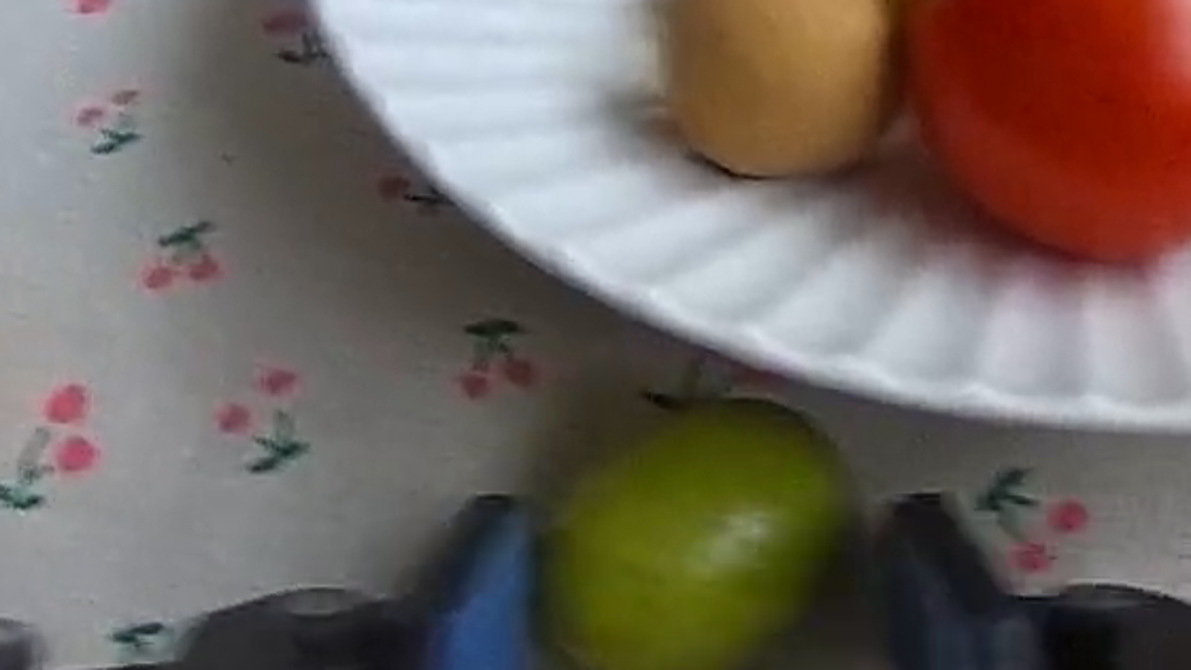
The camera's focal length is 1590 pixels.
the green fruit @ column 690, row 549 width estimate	3.4 centimetres
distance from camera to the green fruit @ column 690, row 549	15.1 centimetres
